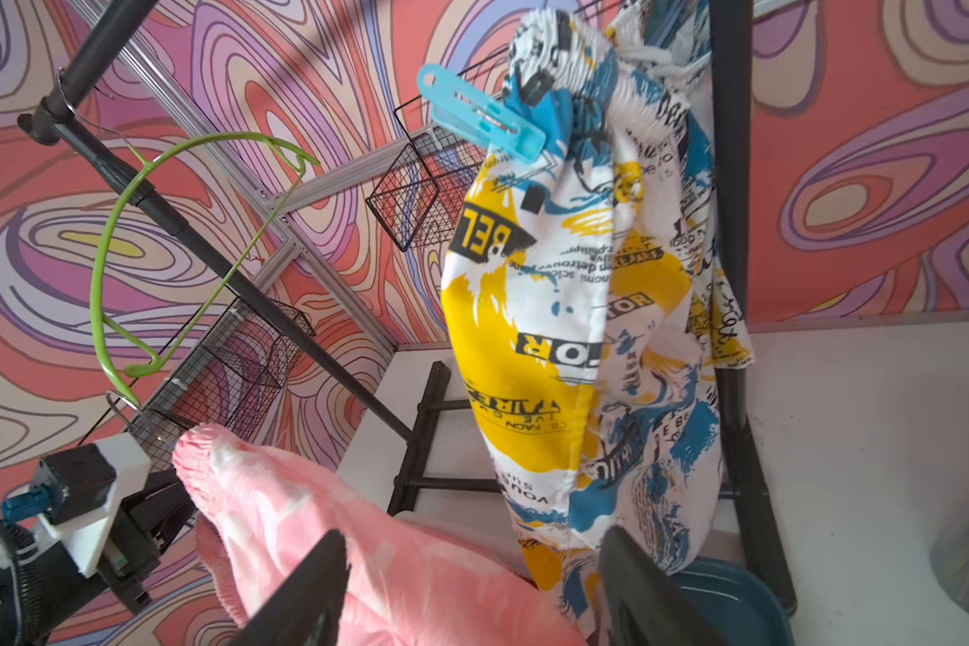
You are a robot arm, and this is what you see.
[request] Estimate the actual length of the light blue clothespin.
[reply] 2.1in
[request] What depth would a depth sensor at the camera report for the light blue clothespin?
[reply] 5.8in
